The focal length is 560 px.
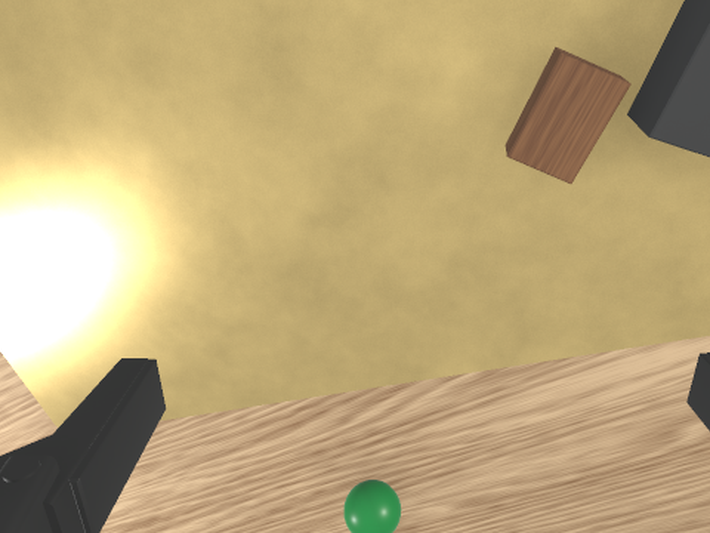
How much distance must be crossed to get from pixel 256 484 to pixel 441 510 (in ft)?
0.491

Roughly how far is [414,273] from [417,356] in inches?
2.46

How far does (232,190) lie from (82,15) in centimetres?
11.6

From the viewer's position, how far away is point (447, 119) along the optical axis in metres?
0.293

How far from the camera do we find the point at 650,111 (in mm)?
246

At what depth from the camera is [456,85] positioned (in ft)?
0.932

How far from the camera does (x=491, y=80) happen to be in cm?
28.0

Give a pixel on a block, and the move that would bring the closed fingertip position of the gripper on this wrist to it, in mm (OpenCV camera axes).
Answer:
[565, 116], offset (84, -94, 148)

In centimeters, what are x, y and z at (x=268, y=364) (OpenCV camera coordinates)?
(-6.0, 6.9, 39.7)

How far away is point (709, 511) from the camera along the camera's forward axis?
0.389 meters

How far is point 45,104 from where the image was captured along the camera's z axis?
334mm

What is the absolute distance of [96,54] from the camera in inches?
12.34

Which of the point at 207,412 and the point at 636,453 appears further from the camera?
the point at 207,412

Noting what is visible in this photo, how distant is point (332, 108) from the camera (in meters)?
0.302

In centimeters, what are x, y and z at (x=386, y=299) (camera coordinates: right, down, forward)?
(2.0, 2.1, 35.4)

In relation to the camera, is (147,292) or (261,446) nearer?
(147,292)

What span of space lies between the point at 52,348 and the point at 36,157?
0.491 ft

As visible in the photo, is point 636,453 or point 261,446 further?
point 261,446

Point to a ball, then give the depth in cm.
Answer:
(372,508), 40.0 cm
